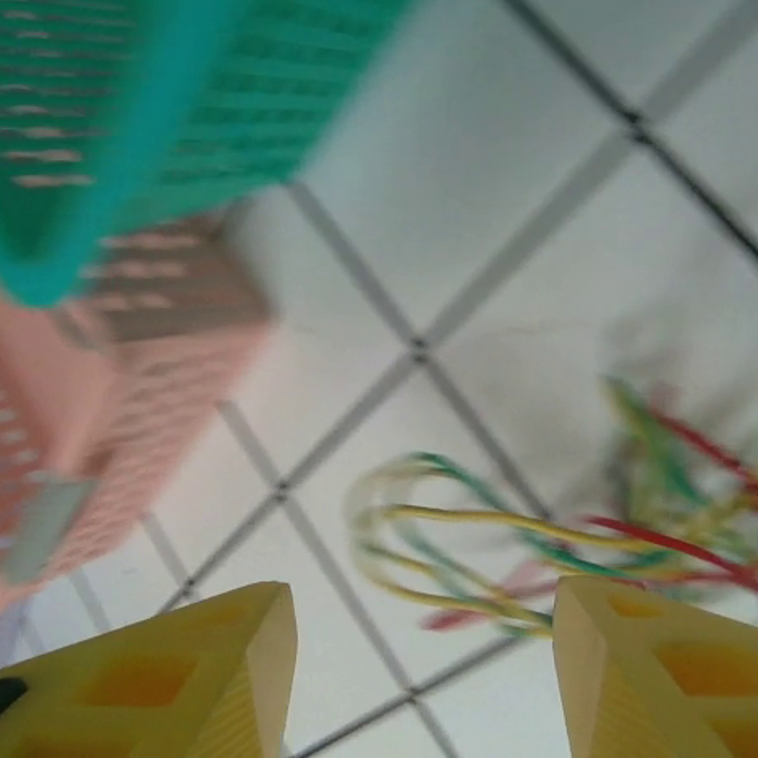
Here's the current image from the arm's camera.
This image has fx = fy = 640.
From the end effector fingertips to the pink basket @ (15,400) it is 37.3 cm.
Horizontally, the teal basket @ (80,110) is offset from the gripper to the left.
The camera is separated from the teal basket @ (80,110) by 21.8 cm.
Aiming the end effector at the teal basket @ (80,110) requires, in the camera image, a move up.
